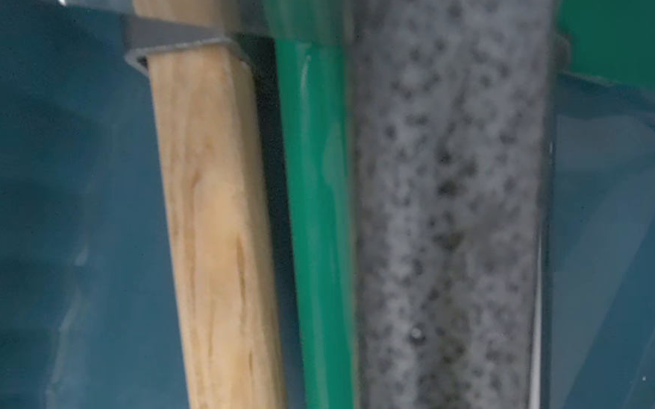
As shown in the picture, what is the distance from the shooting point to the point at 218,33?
14.8 cm

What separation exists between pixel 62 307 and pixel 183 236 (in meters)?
0.077

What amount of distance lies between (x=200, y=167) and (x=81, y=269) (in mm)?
76

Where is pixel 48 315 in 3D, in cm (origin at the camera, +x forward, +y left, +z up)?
(19.0, 9.1, -3.7)

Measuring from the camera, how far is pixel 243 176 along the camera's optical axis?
0.464ft

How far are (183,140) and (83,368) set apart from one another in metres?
0.098

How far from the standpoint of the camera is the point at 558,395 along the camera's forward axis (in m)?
0.171

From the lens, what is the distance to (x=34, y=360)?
0.187m

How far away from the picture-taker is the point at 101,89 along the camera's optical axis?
7.32 inches

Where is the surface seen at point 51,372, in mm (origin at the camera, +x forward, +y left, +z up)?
(193, 93, -57)

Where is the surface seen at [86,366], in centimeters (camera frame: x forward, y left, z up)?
(19.3, 8.3, -5.5)

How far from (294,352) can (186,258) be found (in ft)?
0.132

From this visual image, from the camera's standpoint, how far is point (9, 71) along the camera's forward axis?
15.7cm

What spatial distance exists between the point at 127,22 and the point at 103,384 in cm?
11.3

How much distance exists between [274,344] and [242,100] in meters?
0.061

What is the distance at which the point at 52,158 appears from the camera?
179 mm

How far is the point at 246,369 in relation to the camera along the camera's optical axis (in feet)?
0.448

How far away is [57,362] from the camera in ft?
0.637
